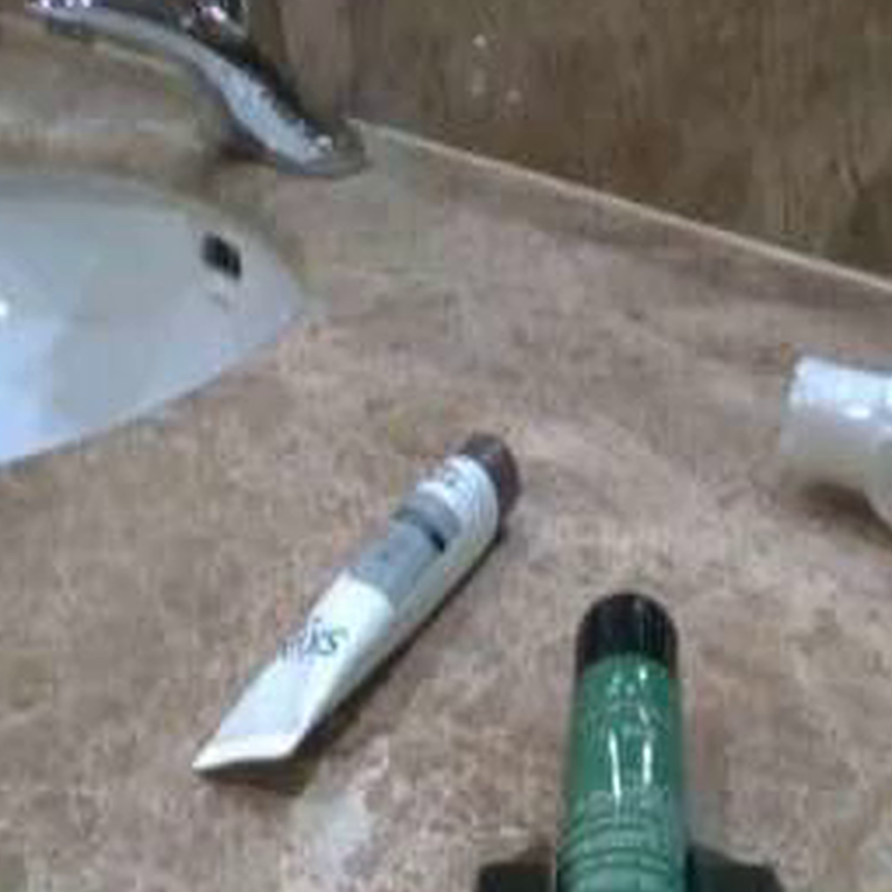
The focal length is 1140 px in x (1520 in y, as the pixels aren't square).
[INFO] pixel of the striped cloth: Not found
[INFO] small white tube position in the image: <362, 610>
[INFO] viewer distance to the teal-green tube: 8.4 in
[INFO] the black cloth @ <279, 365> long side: No black cloth visible
